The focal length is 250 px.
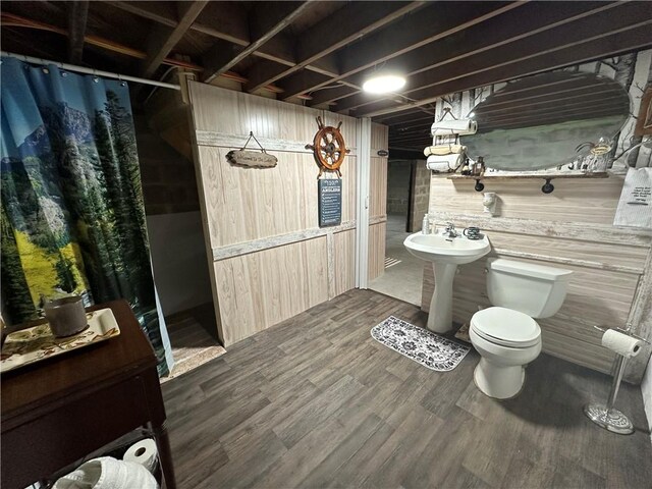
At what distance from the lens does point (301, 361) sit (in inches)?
80.9

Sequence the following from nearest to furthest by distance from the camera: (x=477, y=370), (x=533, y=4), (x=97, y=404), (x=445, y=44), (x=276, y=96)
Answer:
(x=97, y=404)
(x=533, y=4)
(x=445, y=44)
(x=477, y=370)
(x=276, y=96)

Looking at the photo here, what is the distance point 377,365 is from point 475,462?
80 centimetres

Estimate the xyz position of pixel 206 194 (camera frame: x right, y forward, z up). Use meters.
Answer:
(-0.91, 1.93, 0.38)

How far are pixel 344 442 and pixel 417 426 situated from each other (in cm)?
44

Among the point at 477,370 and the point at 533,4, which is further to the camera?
the point at 477,370

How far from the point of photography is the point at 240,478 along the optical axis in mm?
1259

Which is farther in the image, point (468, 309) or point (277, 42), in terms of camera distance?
point (468, 309)

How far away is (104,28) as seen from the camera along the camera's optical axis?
139 centimetres

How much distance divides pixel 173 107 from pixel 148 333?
1.70 metres

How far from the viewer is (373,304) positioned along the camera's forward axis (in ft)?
9.66

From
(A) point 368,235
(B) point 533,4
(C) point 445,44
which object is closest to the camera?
(B) point 533,4

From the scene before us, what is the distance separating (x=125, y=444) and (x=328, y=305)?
2.03 meters

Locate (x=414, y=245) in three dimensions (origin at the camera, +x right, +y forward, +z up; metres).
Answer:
(0.71, 2.04, 0.00)

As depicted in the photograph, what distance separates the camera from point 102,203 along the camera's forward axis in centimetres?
157

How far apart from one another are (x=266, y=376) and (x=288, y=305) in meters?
0.82

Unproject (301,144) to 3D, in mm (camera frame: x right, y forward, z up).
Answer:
(-239, 2434, 961)

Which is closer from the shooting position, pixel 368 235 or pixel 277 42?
pixel 277 42

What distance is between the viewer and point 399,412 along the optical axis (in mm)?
1586

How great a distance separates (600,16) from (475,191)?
1.16 metres

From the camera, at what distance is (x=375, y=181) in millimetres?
3295

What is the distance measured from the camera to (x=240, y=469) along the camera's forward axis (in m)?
1.30

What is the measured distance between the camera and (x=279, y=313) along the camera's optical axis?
2.58 meters
